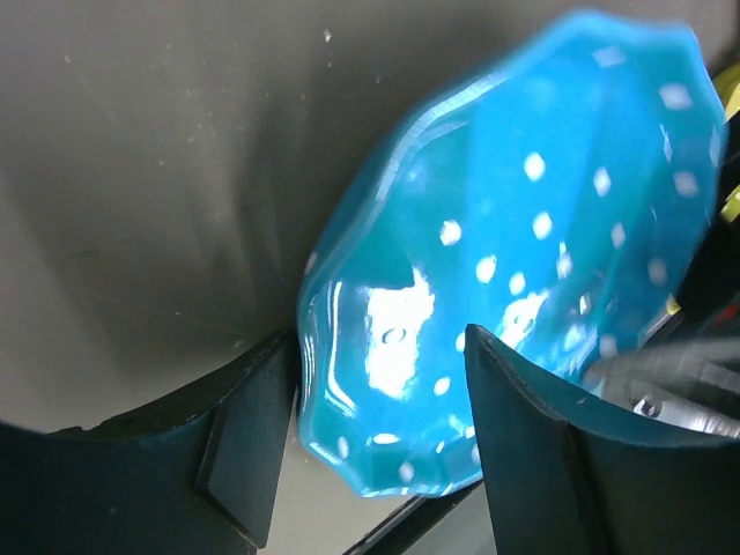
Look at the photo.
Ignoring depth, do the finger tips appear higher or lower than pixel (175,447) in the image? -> higher
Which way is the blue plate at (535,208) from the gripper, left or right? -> right
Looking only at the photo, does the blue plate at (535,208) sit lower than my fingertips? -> no
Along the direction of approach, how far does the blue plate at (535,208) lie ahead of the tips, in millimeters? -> 53
